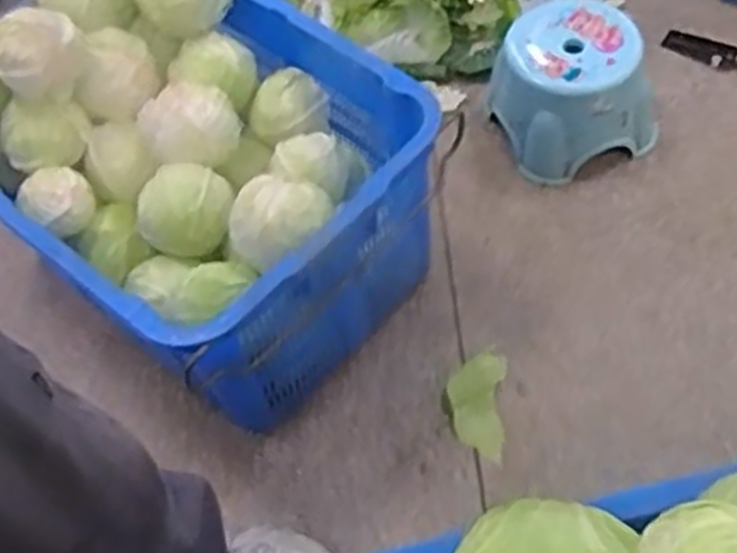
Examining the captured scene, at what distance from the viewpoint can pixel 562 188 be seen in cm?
149.6

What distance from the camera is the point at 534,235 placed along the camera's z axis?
146.4 cm

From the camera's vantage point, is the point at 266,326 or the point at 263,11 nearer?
the point at 266,326

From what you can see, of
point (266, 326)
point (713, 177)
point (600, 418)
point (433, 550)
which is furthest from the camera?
point (713, 177)

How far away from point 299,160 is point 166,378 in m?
0.42

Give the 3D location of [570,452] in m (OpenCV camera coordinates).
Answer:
(0.281, 0.244, 1.252)

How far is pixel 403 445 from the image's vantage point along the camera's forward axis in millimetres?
1298

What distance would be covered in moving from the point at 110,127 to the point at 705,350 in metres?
0.90

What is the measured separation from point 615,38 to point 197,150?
0.68 metres

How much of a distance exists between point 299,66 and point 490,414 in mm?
580

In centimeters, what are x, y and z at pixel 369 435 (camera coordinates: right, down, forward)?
(0.3, 22.7, 131.3)

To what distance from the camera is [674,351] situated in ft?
4.28

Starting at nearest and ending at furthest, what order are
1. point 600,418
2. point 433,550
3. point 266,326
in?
1. point 433,550
2. point 266,326
3. point 600,418

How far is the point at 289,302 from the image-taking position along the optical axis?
115.5 centimetres

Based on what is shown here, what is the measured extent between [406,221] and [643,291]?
16.47 inches

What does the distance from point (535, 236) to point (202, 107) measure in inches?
22.51

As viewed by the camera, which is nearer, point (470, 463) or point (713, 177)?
point (470, 463)

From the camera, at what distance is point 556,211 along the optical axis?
4.866ft

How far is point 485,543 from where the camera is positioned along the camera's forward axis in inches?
24.75

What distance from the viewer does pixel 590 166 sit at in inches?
59.39

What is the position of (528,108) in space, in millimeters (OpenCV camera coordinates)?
(259, -272, 1443)

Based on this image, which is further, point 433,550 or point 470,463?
point 470,463

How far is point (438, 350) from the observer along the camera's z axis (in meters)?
1.38
